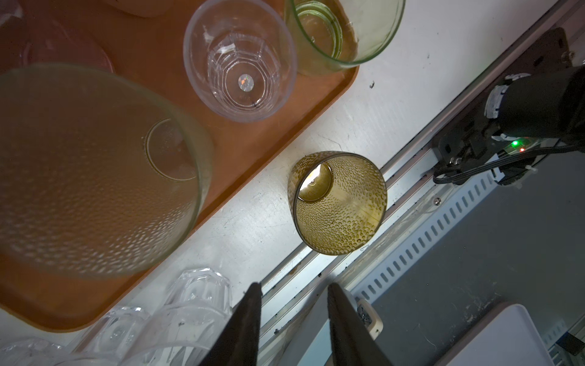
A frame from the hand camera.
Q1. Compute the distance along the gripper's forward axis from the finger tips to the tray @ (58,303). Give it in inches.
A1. 2.5

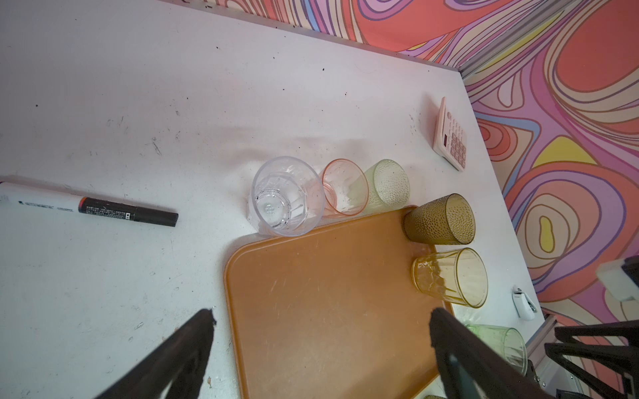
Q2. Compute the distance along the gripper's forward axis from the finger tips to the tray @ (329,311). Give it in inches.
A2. 6.2

